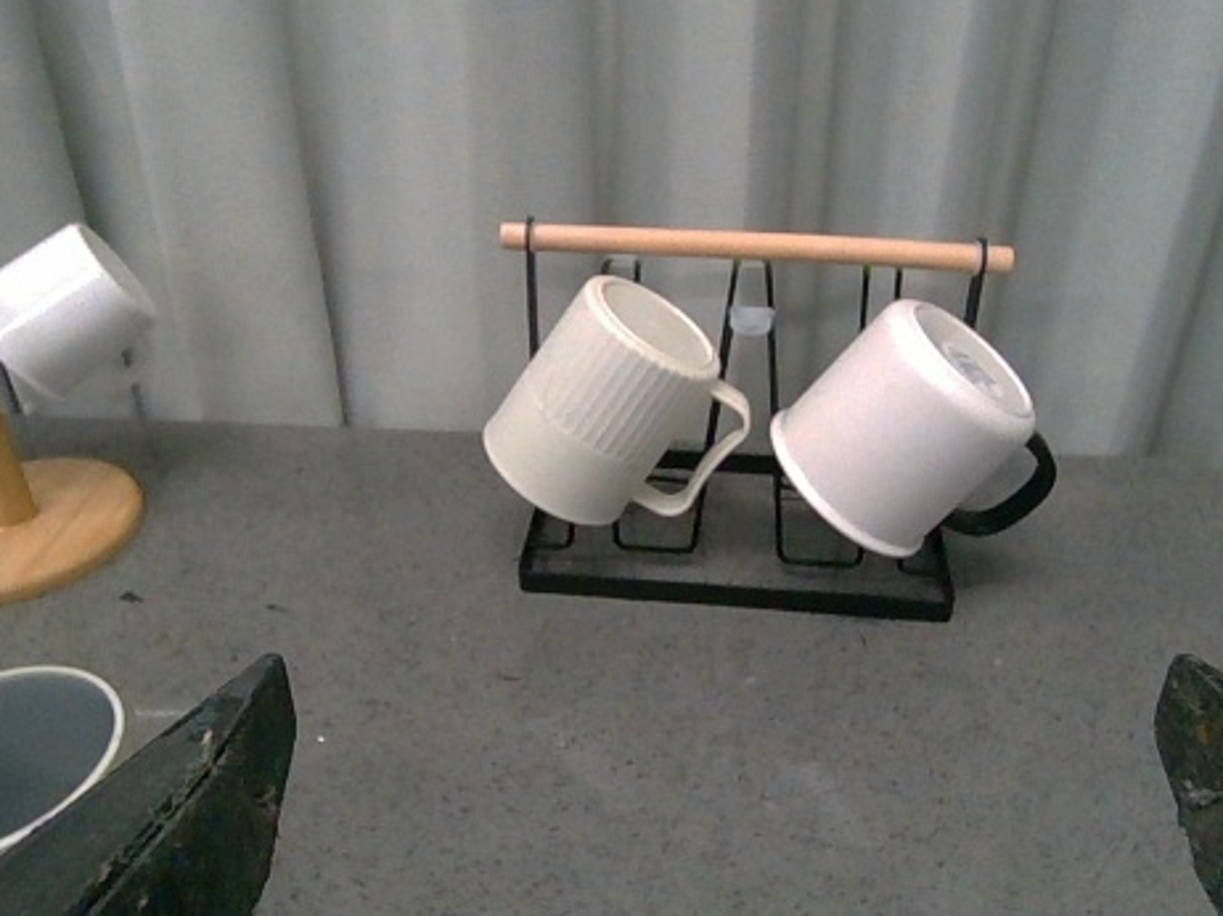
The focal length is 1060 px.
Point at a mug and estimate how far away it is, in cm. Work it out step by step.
Location: (578, 435)
Edge pixels: (556, 514), (692, 321)
Apparent span = sqrt((692 - 556)^2 + (514 - 321)^2) = 236 px
True span: about 11.4 cm
Distance = focal length * true span / apparent span = 1060 * 11.4 / 236 = 51.2 cm
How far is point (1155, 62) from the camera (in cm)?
56.8
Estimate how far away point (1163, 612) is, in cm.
54.1
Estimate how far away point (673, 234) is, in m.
0.534
